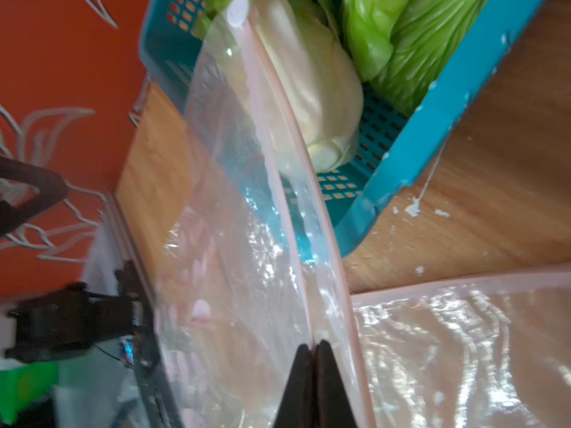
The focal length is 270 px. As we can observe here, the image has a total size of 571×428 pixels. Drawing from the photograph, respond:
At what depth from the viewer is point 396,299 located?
20.9 centimetres

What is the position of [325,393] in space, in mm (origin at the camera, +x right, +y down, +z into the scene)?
(11, 44, 73)

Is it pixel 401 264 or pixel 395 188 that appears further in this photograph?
pixel 401 264

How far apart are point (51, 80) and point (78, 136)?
0.339ft

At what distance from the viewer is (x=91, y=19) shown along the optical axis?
1.707 ft

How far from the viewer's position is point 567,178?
14.2 cm

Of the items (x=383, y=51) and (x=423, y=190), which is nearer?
(x=383, y=51)

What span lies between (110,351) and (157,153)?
38.2 centimetres

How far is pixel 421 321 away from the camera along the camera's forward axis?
0.639ft

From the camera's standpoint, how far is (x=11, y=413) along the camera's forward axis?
2.649ft

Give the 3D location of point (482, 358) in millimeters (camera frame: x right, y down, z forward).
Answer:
(128, 87, 167)

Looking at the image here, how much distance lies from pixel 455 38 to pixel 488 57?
6.0 cm

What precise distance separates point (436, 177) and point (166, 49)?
323mm

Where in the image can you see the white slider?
(238, 9)

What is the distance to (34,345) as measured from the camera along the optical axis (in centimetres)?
39.2

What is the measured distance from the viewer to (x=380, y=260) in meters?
0.220

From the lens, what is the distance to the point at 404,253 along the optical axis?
0.207m

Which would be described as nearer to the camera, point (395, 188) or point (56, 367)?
point (395, 188)
